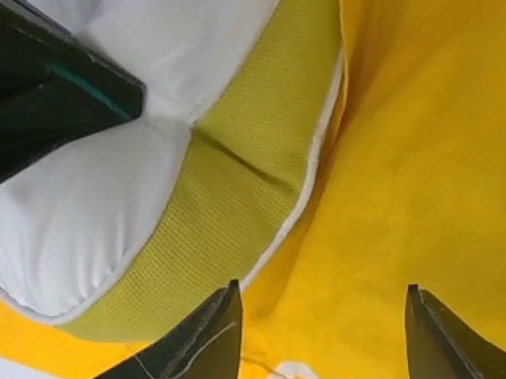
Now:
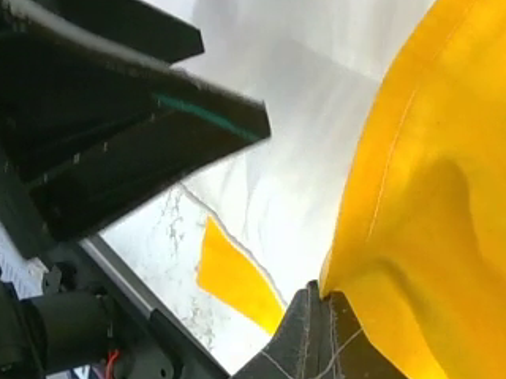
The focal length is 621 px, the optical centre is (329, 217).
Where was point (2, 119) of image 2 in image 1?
moved
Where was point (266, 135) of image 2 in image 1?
moved
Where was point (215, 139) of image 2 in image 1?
moved
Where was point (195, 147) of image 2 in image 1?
moved
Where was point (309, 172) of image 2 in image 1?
hidden
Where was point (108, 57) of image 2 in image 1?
moved
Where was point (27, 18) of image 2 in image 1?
moved
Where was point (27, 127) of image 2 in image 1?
moved
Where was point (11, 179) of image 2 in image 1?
moved
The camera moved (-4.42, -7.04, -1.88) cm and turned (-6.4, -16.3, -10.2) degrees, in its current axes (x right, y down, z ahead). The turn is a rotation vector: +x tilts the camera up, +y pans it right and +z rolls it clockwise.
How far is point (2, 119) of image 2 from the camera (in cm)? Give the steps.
In image 1: it moved, so can't triangulate
Depth by eye ~ 16.5 cm
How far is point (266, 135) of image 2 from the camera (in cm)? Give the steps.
In image 1: it moved, so can't triangulate
Depth by eye ~ 21.2 cm
